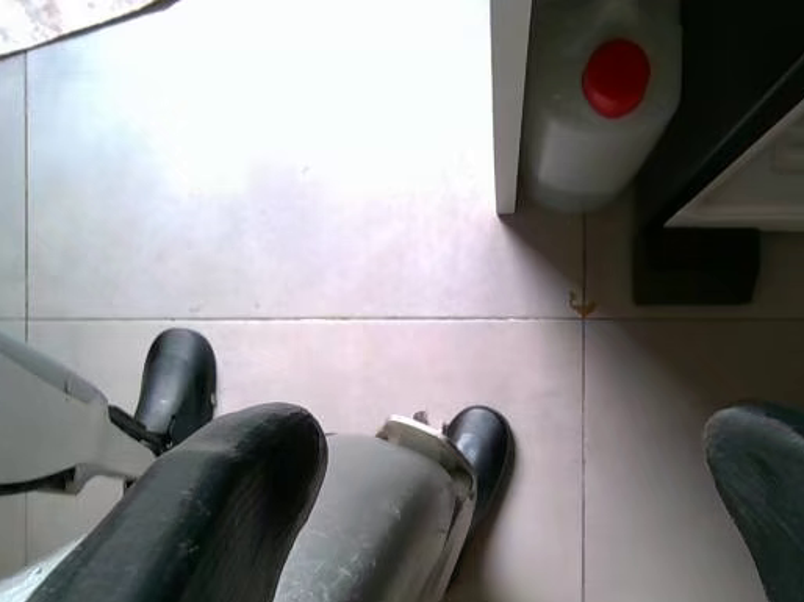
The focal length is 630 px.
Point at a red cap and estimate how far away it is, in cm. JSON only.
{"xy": [606, 93], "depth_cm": 39.2}
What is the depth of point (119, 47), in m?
0.653
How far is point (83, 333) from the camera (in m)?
0.658
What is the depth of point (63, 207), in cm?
65.8
